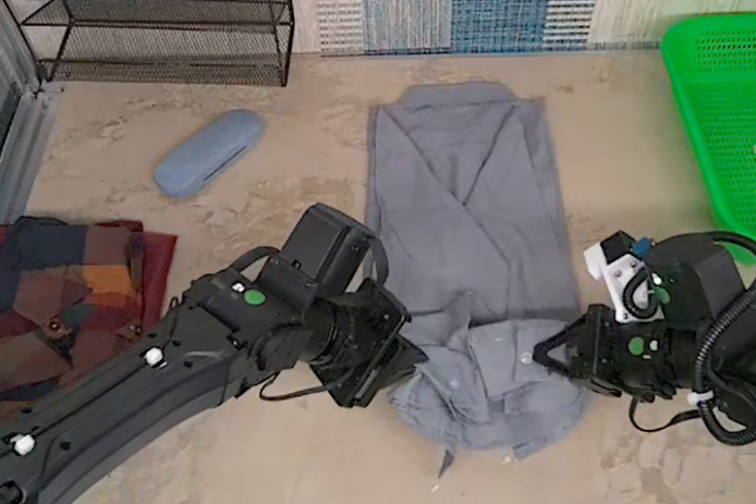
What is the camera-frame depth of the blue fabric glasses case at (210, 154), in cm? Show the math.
Edges: (161, 195), (258, 114)
Real size ≈ 17.2 cm
Size in the image = √((258 - 161)² + (195 - 114)²) = 126 px
Focal length ≈ 830 px
Depth = focal length · real size / size in the image = 830 · 17.2 / 126 = 113.3 cm
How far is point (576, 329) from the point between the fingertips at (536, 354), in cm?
6.2
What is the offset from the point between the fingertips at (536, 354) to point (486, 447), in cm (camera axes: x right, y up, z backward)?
-4.9, -9.1, 0.3
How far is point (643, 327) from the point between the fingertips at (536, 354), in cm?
12.8
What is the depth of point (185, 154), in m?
1.105
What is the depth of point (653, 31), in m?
1.256
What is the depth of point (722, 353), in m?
0.635
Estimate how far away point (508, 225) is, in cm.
103.0
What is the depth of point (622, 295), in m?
0.747
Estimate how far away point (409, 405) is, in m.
0.891
